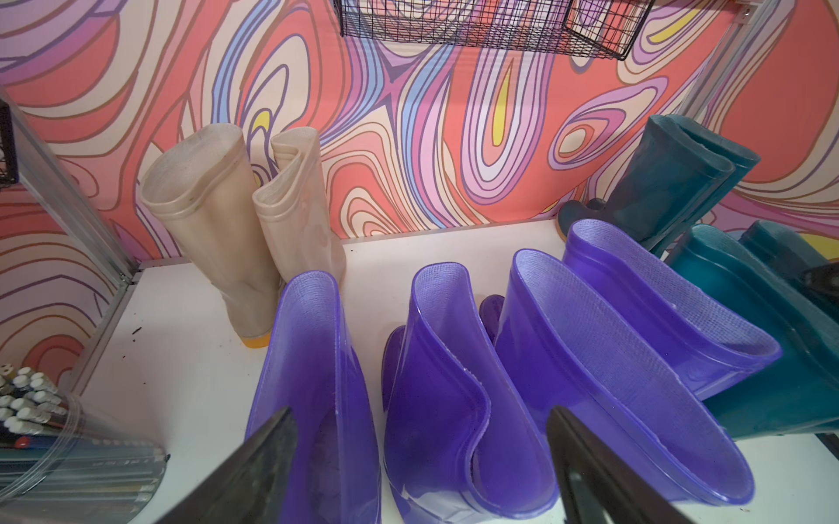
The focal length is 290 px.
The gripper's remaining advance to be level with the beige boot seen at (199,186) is 0.213 m.
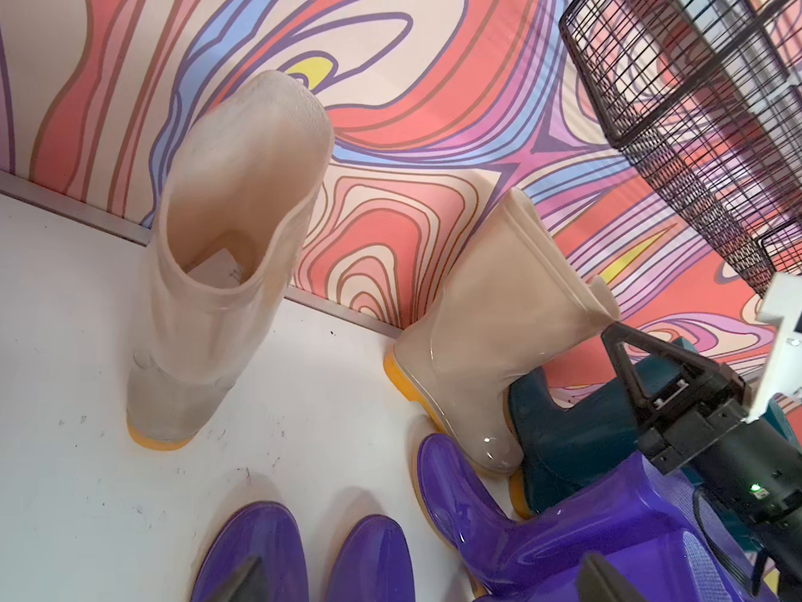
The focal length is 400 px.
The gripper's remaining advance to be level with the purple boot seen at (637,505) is 0.158 m.
